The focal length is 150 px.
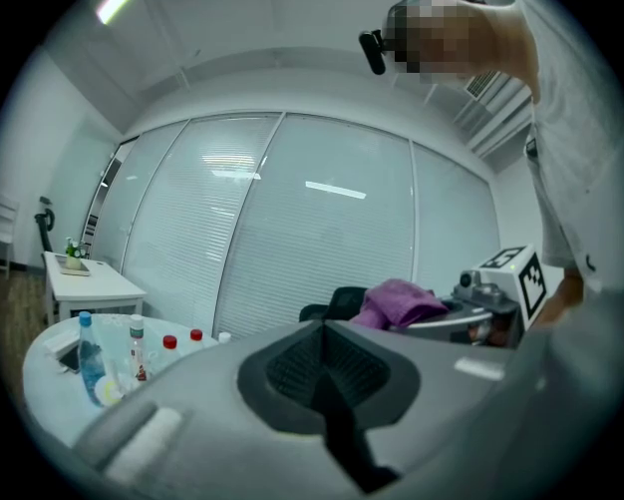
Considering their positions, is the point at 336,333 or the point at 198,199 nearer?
the point at 336,333

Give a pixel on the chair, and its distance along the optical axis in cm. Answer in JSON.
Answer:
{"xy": [334, 300], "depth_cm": 64.7}

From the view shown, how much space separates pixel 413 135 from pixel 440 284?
1346 millimetres

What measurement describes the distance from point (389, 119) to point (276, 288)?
176.7 cm

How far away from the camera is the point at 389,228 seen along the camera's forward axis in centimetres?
89.3

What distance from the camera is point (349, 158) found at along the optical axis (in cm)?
98.4

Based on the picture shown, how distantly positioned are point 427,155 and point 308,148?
1068 mm

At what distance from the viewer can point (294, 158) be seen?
980mm

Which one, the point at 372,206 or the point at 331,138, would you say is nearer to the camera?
the point at 372,206

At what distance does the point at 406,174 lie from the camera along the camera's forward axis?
968 mm

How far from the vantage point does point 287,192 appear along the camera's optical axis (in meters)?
0.930

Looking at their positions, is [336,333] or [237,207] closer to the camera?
[336,333]

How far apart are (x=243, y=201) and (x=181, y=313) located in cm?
85.1

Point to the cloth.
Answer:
(396, 302)

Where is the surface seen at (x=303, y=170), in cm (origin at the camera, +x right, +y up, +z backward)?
(-6.1, 54.9, -96.1)

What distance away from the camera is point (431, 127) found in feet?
3.522

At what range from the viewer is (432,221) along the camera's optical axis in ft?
2.965

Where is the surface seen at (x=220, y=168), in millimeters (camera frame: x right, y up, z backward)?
(-704, 625, -975)

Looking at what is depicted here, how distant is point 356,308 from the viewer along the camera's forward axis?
66.1 cm
